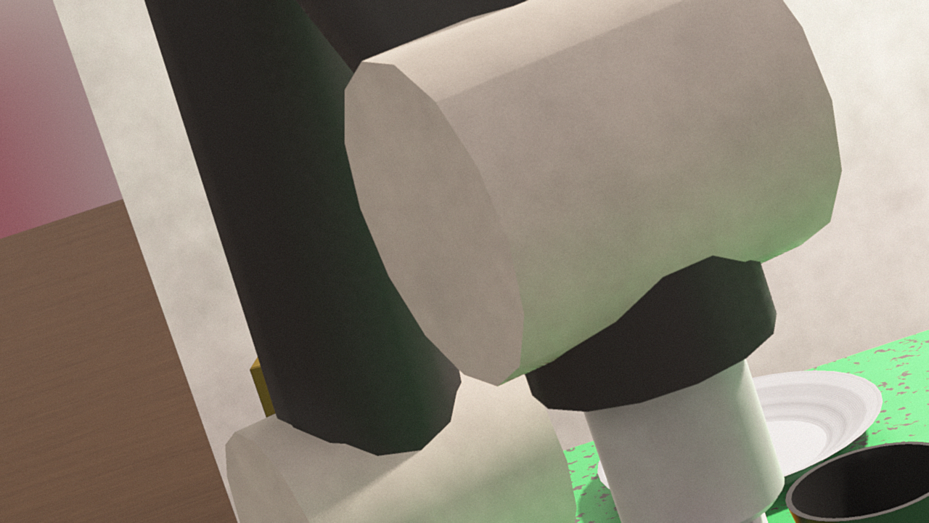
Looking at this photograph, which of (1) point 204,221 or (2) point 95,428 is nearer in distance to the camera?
(1) point 204,221

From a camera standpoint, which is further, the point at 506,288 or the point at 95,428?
the point at 95,428

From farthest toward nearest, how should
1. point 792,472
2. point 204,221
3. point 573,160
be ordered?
point 204,221 → point 792,472 → point 573,160

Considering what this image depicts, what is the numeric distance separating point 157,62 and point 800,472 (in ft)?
2.131

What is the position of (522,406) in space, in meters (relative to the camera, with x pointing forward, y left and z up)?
(1.087, -0.025, -0.063)

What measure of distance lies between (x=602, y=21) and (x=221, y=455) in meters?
1.259

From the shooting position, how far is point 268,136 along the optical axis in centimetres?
101.7

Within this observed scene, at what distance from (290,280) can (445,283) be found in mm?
264

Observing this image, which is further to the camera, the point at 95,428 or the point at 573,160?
the point at 95,428

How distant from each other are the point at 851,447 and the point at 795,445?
0.037m

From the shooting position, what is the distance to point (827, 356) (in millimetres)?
2016

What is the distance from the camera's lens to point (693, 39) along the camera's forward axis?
76.1cm

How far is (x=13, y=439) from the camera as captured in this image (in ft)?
14.292

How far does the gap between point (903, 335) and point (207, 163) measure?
3.569ft

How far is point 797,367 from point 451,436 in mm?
979

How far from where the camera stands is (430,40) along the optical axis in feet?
2.534

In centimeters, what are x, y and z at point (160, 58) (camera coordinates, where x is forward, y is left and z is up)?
(189.6, 23.0, 15.3)

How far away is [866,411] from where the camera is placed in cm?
153.6

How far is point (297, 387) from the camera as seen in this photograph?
1064 millimetres

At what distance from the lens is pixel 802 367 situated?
6.613ft

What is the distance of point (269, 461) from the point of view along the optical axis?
41.85 inches

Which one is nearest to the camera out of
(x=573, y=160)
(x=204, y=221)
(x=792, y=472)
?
(x=573, y=160)

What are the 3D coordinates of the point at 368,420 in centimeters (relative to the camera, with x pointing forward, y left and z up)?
(106.0, 4.1, -6.7)
